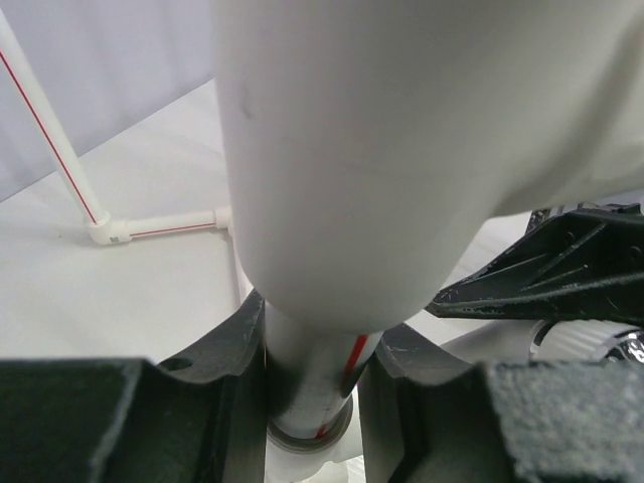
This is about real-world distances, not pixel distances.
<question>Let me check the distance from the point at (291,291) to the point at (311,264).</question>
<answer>0.9 centimetres</answer>
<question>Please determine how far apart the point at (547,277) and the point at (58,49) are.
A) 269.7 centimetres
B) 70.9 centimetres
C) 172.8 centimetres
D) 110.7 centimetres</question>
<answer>B) 70.9 centimetres</answer>
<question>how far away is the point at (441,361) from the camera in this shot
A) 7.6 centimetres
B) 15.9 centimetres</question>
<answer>A) 7.6 centimetres</answer>
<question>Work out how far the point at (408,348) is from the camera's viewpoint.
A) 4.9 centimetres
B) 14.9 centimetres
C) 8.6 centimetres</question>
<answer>C) 8.6 centimetres</answer>
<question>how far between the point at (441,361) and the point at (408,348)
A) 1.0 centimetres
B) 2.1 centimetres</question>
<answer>A) 1.0 centimetres</answer>
